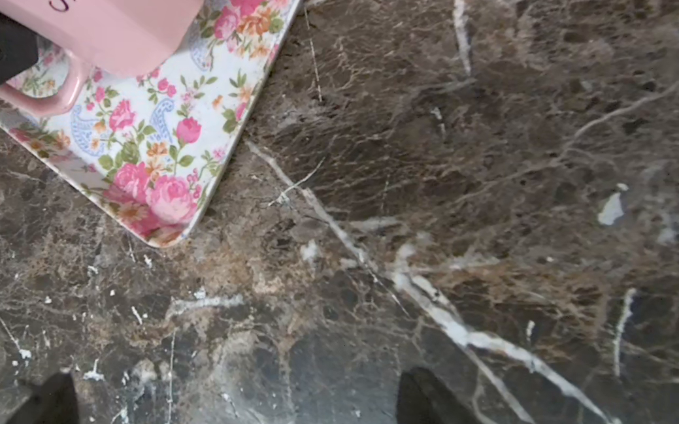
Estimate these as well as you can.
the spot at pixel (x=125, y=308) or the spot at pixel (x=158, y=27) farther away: The spot at pixel (x=125, y=308).
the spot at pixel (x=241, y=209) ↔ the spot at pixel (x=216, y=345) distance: 63 millimeters.
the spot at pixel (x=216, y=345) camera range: 217 millimeters.
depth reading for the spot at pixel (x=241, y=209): 218 millimeters.
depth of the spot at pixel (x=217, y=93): 222 millimeters.
